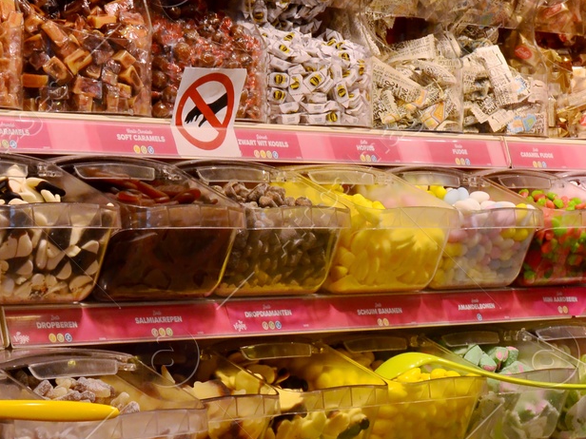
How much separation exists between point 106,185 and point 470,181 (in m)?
0.92

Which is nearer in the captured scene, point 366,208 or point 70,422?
point 70,422

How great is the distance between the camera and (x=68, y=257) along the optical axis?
2048 millimetres

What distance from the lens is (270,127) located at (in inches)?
96.4

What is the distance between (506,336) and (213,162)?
0.83 meters

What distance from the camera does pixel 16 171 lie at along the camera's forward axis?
6.83 feet

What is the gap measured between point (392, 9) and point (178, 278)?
39.6 inches

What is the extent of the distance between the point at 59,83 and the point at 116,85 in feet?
0.33

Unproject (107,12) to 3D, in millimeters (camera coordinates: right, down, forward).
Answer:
(-336, -377, 2362)

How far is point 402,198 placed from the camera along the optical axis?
258cm

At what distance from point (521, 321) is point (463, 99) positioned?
52 cm

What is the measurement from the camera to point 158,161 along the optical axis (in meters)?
2.44

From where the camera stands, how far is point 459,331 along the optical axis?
2889 millimetres

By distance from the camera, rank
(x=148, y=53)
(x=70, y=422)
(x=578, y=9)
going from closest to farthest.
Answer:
(x=70, y=422)
(x=148, y=53)
(x=578, y=9)

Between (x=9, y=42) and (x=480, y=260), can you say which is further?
(x=480, y=260)

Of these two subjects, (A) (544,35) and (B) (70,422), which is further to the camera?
(A) (544,35)

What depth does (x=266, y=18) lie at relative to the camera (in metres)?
2.66

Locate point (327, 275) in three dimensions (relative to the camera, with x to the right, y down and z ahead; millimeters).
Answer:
(66, 104, 2428)

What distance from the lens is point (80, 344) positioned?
6.93 feet

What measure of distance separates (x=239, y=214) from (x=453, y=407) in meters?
0.64

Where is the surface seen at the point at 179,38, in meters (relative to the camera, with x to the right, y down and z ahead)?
(-0.21, -0.34, 2.45)

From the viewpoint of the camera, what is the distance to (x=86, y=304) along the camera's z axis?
6.99 feet

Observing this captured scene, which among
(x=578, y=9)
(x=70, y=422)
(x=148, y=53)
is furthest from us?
(x=578, y=9)
